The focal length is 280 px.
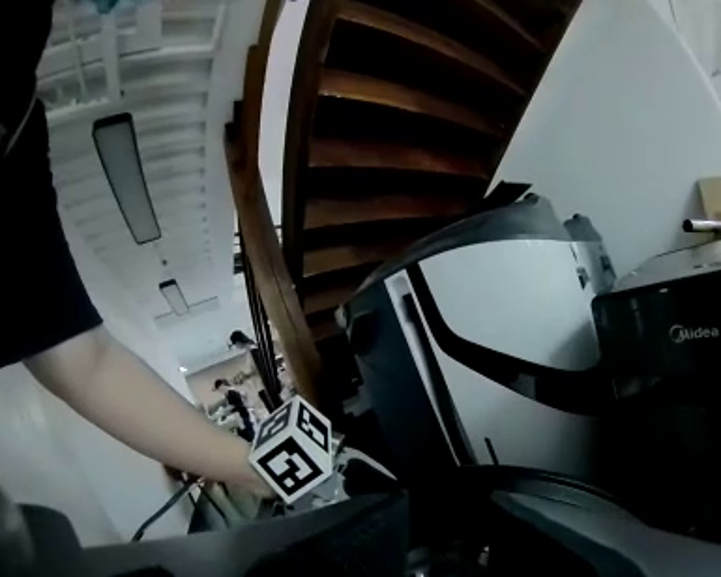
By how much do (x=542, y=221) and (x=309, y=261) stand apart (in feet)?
3.86

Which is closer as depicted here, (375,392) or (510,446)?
(510,446)

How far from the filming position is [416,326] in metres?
0.63

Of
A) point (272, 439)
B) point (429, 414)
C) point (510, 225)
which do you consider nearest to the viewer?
point (272, 439)

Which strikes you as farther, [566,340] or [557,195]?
[557,195]

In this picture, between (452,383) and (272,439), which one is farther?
(452,383)

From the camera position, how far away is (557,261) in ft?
1.61

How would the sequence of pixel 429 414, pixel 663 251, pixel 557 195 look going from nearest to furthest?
1. pixel 429 414
2. pixel 663 251
3. pixel 557 195

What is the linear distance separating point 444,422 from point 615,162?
61.94 inches

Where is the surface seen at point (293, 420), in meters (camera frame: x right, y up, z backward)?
(-0.076, -0.133, -0.281)

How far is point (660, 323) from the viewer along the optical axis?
0.16 meters

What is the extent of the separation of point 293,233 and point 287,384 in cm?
97.2

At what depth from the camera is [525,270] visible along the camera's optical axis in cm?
47.9

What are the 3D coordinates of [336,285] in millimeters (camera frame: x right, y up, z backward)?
(-148, 18, -1776)

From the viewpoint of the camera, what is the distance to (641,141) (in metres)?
0.95

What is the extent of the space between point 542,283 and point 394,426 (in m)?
0.58

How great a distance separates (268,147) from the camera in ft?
5.10

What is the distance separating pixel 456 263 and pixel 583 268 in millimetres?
361

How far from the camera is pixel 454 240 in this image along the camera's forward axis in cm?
56.2

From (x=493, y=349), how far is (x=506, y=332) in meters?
0.04

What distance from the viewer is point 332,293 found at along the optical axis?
175.7 centimetres

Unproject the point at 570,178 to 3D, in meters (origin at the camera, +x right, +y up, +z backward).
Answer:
(1.099, 0.681, -1.289)

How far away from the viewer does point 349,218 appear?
4.697 ft
